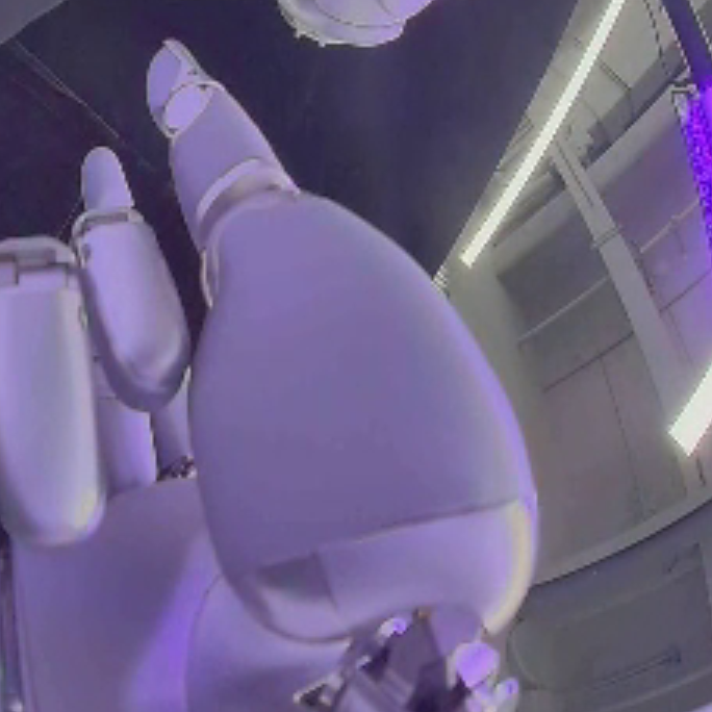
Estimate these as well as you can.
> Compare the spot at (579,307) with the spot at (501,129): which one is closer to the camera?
The spot at (501,129)
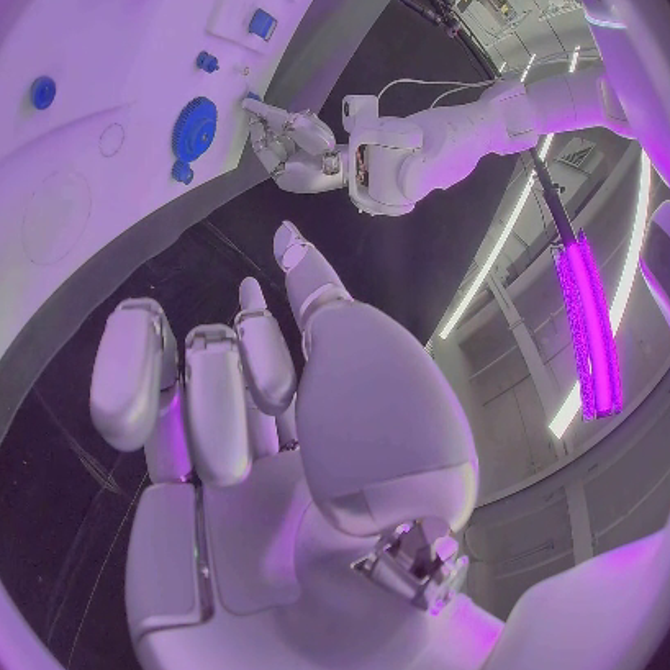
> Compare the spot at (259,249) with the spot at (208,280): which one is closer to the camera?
The spot at (208,280)
